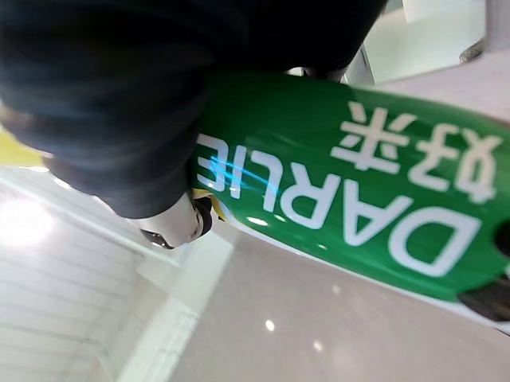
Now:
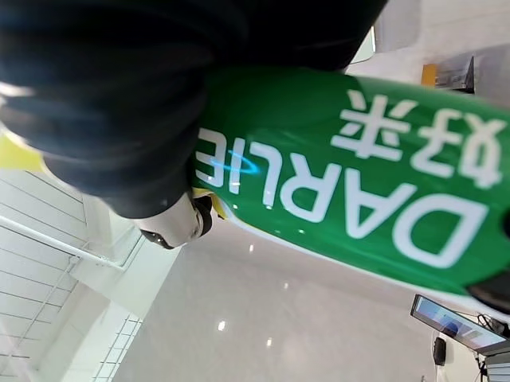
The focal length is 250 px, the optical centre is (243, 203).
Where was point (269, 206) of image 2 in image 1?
moved
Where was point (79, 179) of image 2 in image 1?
on the gripper
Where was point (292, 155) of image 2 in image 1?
moved
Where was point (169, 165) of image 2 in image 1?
on the gripper
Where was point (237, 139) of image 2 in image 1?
moved
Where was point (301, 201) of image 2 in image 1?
moved
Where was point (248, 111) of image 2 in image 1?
moved
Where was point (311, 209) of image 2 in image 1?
moved
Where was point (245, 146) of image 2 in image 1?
moved
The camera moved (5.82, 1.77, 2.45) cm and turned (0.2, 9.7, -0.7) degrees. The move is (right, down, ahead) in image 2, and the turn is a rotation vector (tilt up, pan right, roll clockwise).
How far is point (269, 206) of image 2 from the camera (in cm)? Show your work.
Match in image 1: it moved, so can't triangulate
Estimated depth ≈ 8.3 cm
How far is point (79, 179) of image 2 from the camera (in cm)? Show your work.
Match in image 1: it moves with the camera, so can't triangulate
Estimated depth ≈ 6.8 cm
